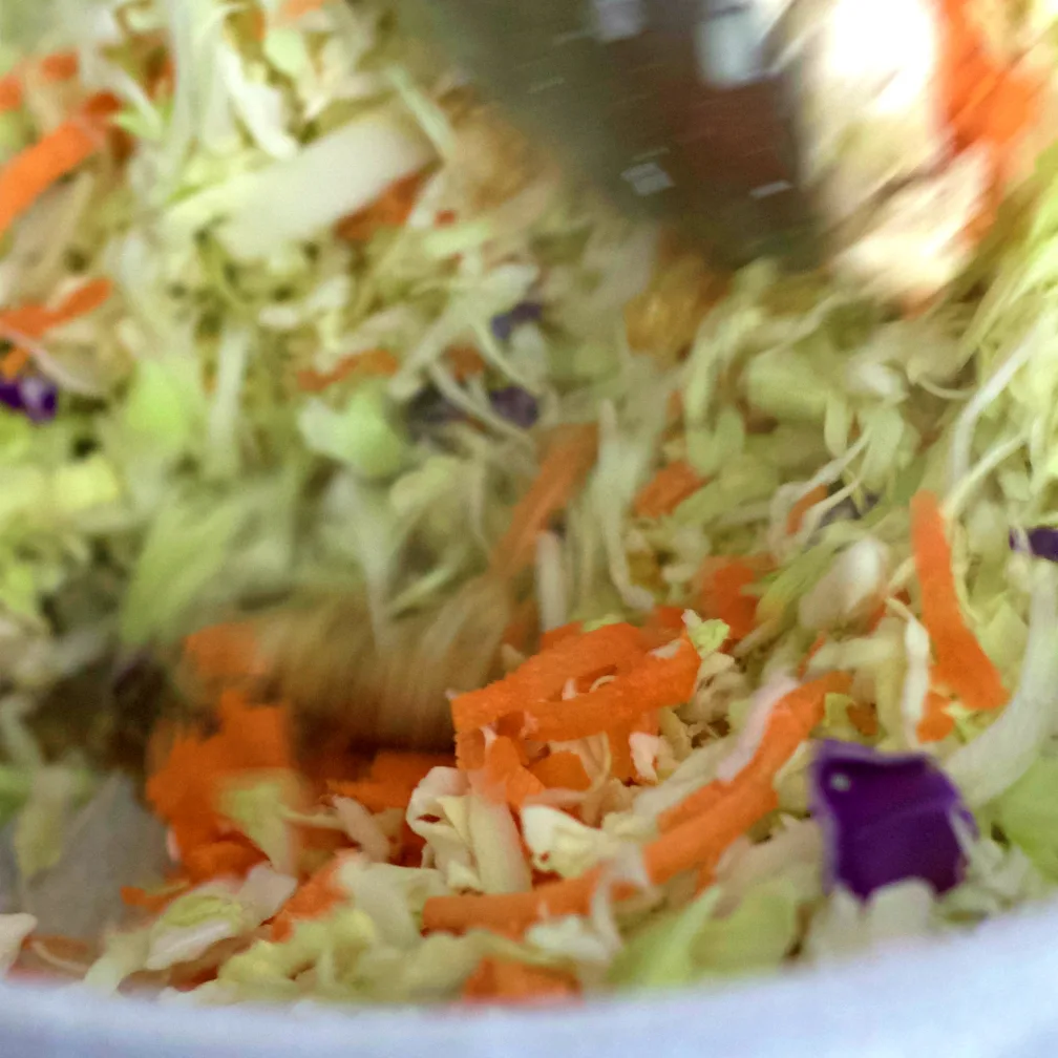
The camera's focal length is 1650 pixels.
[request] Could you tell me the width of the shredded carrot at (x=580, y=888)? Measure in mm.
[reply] 5 mm.
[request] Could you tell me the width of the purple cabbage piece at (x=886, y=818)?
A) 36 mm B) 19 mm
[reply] B) 19 mm
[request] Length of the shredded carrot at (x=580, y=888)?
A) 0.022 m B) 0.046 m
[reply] B) 0.046 m
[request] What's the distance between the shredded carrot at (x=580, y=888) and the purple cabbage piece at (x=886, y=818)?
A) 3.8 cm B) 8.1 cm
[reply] A) 3.8 cm
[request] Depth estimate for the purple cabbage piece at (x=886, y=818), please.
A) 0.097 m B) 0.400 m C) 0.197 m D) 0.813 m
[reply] C) 0.197 m
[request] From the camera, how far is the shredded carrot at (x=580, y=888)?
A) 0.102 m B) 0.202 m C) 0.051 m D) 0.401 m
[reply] B) 0.202 m
